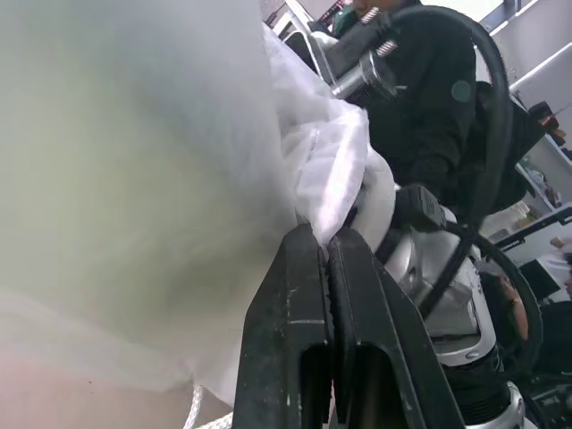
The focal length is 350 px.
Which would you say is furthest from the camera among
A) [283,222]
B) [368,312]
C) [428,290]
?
[428,290]

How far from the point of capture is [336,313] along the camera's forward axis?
0.066 meters

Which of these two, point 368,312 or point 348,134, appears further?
point 348,134

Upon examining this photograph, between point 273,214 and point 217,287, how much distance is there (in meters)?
0.026

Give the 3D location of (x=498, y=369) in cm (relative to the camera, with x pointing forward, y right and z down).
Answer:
(22.4, 13.7, 9.9)

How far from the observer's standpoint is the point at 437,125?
82.8 centimetres

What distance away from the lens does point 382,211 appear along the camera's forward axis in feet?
0.393

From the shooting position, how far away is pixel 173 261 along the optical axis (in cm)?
8.4

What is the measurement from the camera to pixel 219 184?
75mm

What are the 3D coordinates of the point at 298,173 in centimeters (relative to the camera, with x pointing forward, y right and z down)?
(9.7, 0.4, -1.2)

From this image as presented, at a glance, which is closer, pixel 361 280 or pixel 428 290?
pixel 361 280

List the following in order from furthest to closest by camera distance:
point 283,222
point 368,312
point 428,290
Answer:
point 428,290
point 283,222
point 368,312

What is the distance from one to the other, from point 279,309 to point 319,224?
26mm

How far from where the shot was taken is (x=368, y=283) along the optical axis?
0.068m

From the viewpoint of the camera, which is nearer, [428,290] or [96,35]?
[96,35]

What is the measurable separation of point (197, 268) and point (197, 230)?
0.54 inches

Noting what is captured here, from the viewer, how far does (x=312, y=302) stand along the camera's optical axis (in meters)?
0.064

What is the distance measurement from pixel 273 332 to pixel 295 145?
62 mm

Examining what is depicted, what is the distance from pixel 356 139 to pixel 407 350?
0.063 m

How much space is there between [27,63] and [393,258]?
13.6 centimetres

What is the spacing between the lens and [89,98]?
7.2 cm

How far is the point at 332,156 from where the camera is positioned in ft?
0.323

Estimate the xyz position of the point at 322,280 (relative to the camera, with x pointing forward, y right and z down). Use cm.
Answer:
(7.0, 0.7, 1.3)
